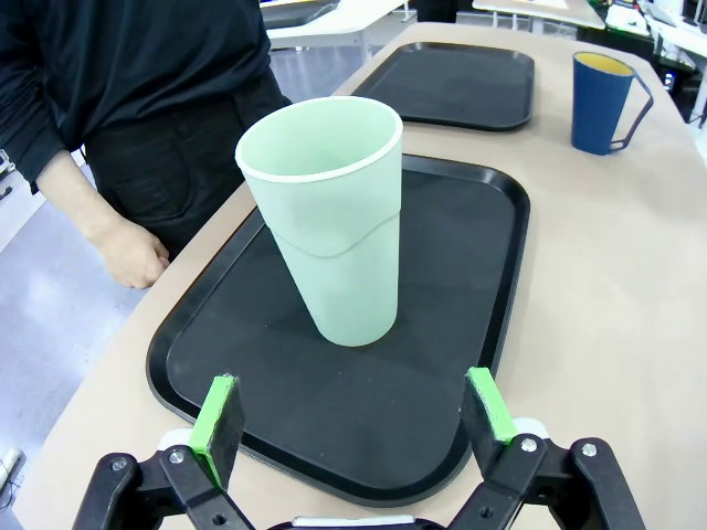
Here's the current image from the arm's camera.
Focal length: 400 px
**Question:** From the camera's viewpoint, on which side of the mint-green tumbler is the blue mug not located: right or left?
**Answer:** left

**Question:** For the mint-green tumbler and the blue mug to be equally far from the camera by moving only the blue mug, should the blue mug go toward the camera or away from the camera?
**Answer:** toward the camera

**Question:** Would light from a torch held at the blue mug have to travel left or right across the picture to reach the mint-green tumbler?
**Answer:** left

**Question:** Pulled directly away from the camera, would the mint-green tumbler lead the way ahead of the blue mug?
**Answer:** no

